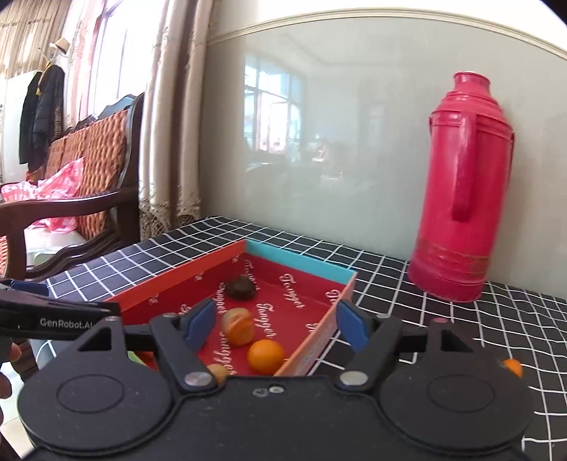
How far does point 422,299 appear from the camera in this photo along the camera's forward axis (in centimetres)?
34.4

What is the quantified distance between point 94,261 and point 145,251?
10.1cm

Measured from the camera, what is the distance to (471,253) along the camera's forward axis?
31.0 centimetres

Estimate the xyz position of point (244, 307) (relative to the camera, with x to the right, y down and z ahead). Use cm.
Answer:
(-3.9, 8.1, 31.3)

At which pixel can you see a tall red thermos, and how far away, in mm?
[461,192], 274 mm

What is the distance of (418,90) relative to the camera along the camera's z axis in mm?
401

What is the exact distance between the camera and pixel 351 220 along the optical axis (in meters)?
0.546

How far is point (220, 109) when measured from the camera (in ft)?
2.144

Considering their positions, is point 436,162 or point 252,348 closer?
point 252,348

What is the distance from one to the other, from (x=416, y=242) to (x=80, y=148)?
54.35 inches

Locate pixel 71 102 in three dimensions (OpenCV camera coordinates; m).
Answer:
(-1.447, -0.970, 1.230)

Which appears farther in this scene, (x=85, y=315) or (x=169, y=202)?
(x=169, y=202)

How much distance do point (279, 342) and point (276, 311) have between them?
0.056m

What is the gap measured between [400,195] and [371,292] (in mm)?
227

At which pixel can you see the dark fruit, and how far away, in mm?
(242, 287), 322 mm

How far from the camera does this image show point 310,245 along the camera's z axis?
1.730 feet

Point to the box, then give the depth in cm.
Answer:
(284, 256), 34.7 cm

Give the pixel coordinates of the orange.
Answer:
(266, 356)

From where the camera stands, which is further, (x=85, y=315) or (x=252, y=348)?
(x=252, y=348)

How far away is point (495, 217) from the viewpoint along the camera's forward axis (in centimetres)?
29.0

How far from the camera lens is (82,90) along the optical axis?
1.243 metres
